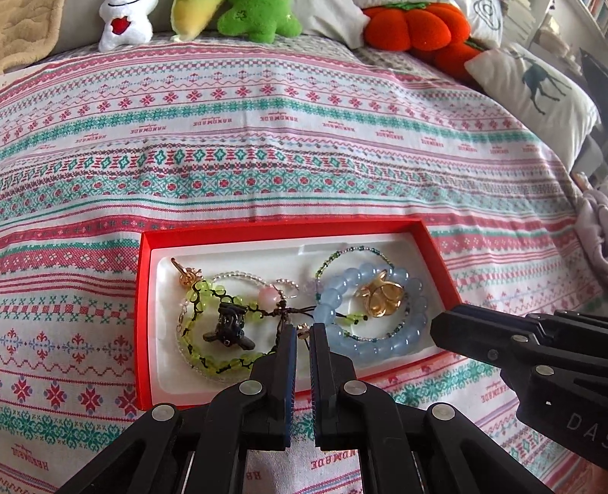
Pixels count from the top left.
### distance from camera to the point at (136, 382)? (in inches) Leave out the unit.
3.7

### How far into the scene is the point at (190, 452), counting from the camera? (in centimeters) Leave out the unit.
6.3

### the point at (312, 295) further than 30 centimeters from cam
no

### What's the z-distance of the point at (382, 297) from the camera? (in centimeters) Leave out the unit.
16.1

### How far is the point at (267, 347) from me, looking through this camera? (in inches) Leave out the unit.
5.3

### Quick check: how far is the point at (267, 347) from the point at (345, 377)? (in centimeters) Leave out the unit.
6.0

